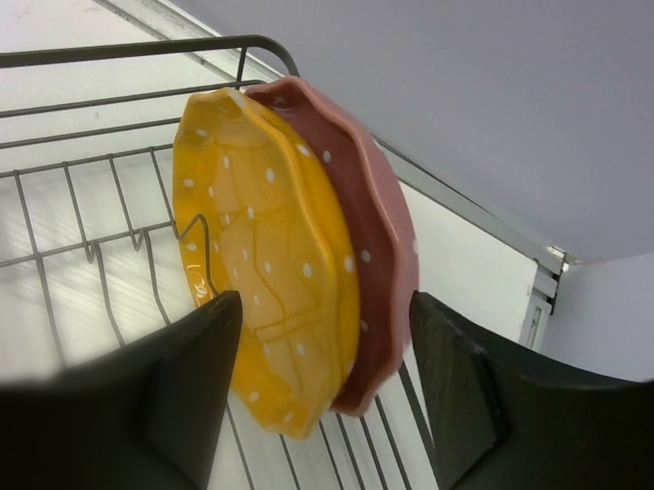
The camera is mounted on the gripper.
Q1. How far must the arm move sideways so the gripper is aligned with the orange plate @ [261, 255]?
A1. Lining my fingers up with the orange plate @ [261, 255] takes a sideways move of 0.031 metres left.

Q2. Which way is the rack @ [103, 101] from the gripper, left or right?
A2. The side of the gripper that the rack @ [103, 101] is on is the left.

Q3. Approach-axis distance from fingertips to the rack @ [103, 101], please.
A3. The axial distance from the jaws to the rack @ [103, 101] is 0.199 metres.

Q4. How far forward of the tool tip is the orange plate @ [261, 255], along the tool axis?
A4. For the fingertips to be even with the orange plate @ [261, 255], the arm must advance 0.043 metres.

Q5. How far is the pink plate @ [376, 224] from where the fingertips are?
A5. Right now, the pink plate @ [376, 224] is 0.041 metres from the gripper tips.

